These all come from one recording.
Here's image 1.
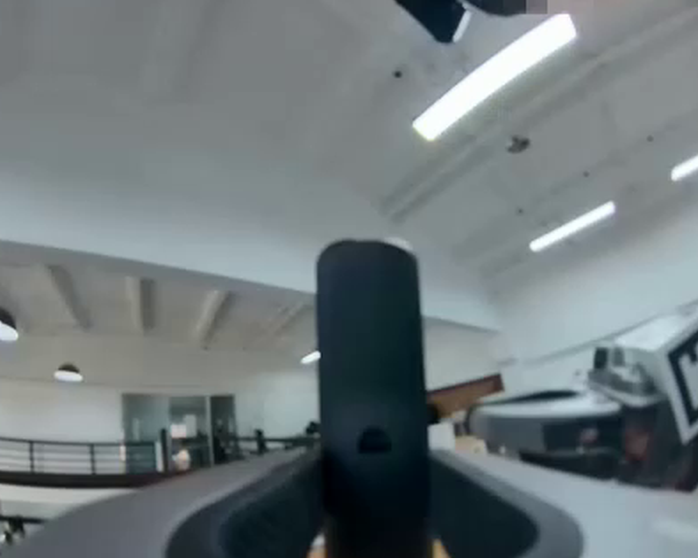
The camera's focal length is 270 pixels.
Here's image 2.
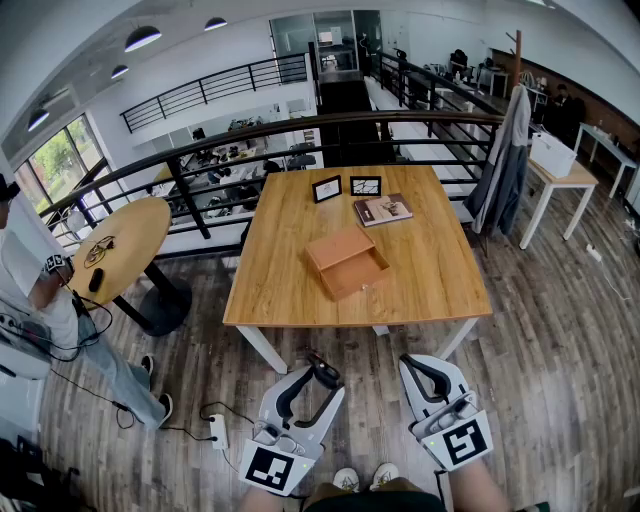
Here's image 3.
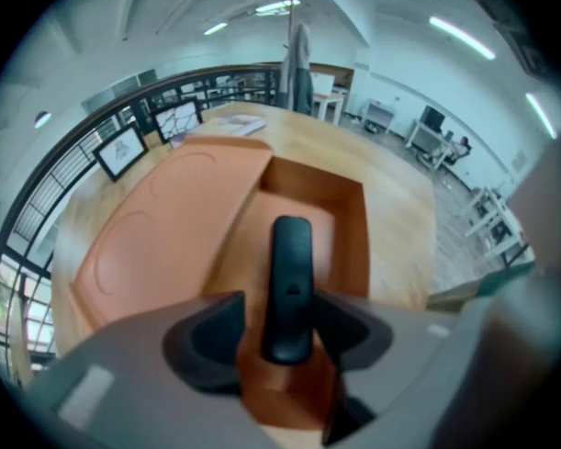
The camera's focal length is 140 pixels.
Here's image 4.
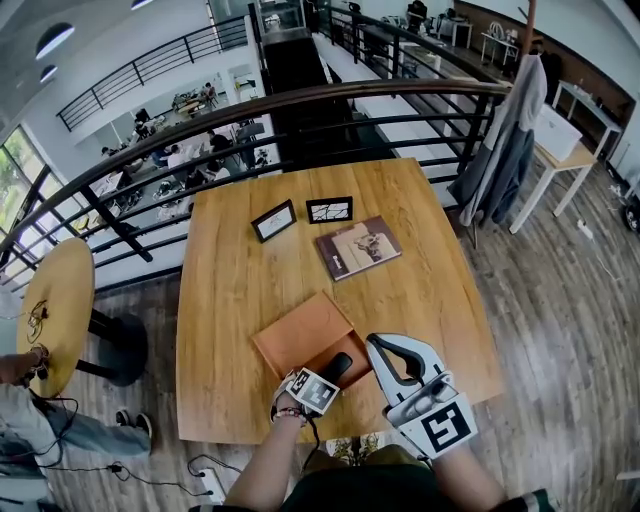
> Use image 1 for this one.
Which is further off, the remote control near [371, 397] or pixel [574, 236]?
Pixel [574, 236]
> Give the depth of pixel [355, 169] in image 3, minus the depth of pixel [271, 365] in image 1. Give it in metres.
-6.94 m
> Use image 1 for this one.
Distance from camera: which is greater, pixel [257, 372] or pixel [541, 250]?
Pixel [257, 372]
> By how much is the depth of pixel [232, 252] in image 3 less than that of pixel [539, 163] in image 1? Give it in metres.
2.63 m
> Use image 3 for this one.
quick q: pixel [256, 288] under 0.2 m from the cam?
Yes
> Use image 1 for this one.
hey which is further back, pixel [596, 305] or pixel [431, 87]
Pixel [596, 305]
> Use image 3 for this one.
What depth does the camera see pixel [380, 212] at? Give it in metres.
Approx. 0.20 m
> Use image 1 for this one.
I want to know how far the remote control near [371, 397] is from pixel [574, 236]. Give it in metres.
Approx. 5.26 m
